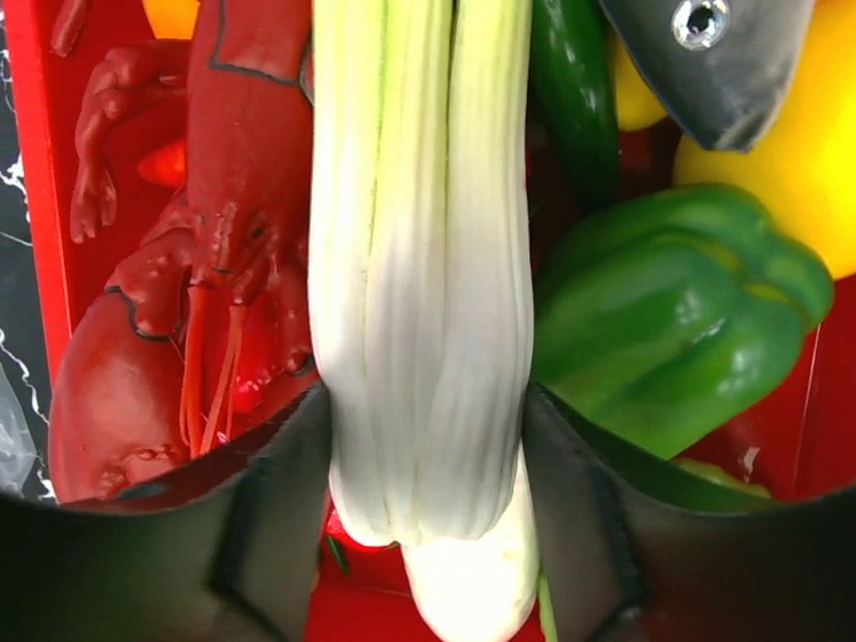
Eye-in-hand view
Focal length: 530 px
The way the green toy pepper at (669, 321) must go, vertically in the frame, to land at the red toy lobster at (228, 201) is up.
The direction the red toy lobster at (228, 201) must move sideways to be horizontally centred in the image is right.
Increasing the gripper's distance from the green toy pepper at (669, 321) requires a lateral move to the left.
